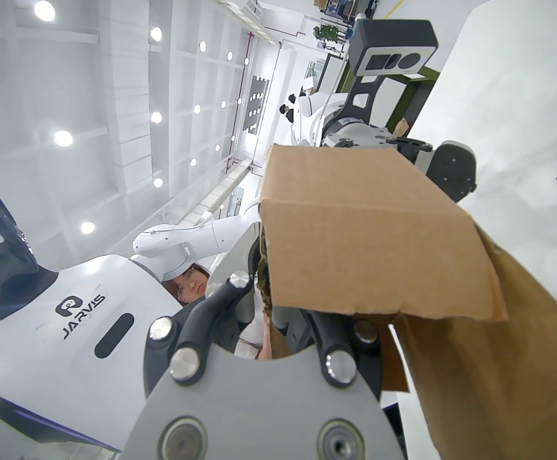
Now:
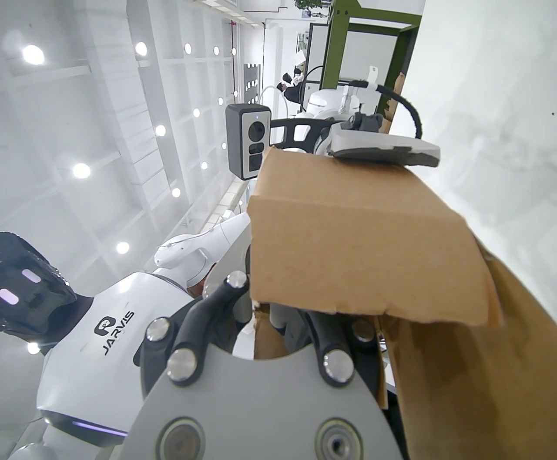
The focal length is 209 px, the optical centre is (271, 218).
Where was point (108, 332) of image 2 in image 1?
[71, 313]
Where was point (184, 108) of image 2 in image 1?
[185, 102]
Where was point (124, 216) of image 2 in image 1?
[97, 195]
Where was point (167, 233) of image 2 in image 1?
[139, 222]
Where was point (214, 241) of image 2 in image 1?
[201, 237]
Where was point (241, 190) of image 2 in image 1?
[225, 194]
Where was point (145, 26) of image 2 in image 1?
[165, 14]
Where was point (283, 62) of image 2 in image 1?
[291, 84]
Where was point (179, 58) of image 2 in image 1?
[192, 53]
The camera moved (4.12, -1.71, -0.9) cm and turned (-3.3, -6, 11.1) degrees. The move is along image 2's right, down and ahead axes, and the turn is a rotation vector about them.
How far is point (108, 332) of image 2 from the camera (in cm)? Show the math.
Match in image 1: (71, 313)
Lens distortion: too large to triangulate
Estimated depth ≈ 32.1 cm
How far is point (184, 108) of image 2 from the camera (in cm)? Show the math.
Match in image 1: (185, 102)
Lens distortion: small
Corrected for the turn = (185, 102) rotated by (3.3, 6, -11.1) degrees = (186, 108)
Shift in x = 186 - 184 = 2 px, too small to triangulate
Estimated depth ≈ 462.8 cm
